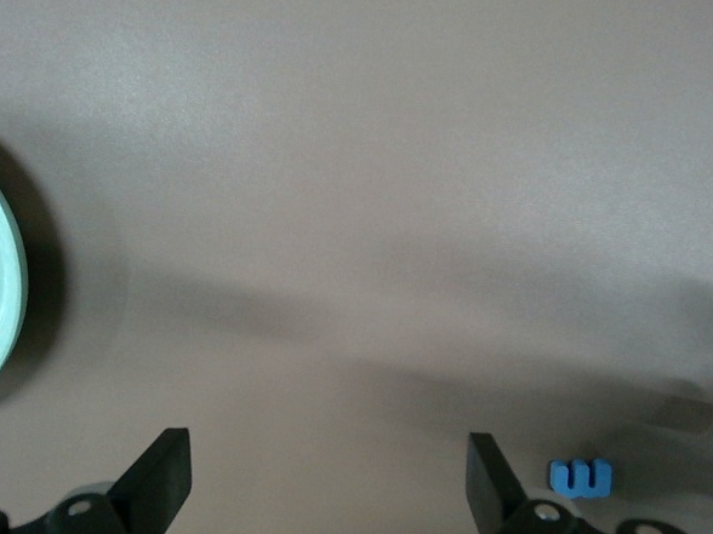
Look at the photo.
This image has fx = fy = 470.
The z-distance from the camera to pixel <440, 105> is 0.268 m.
As the crow flies, pixel <389, 483> to pixel <169, 45> is 0.299 m.
From the viewpoint of this photo, pixel <707, 46> is 0.263 m away.
Pixel <363, 17> appears at a camera distance of 0.261 m.
Of pixel <203, 453> and pixel <169, 45>, the one with the larger depth is pixel <203, 453>.
